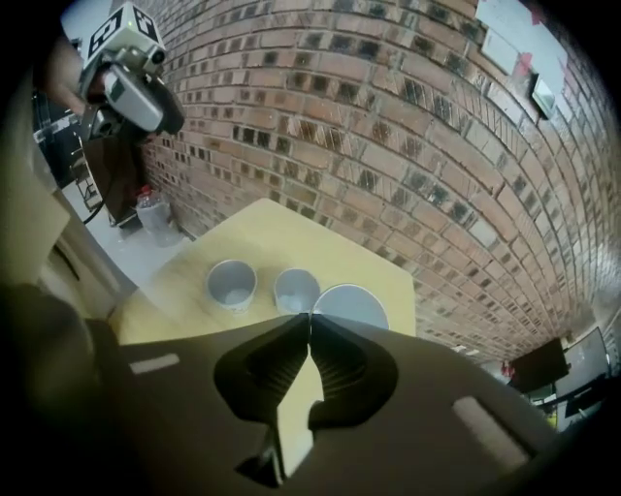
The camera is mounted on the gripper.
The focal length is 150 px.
point (301, 290) camera distance: 26.1 centimetres
point (290, 130) farther than point (396, 133) by: 8.6 centimetres
viewer distance to point (194, 220): 88.5 centimetres
estimated depth of point (261, 261): 34.0 centimetres
camera-to-point (318, 129) distance: 32.4 centimetres
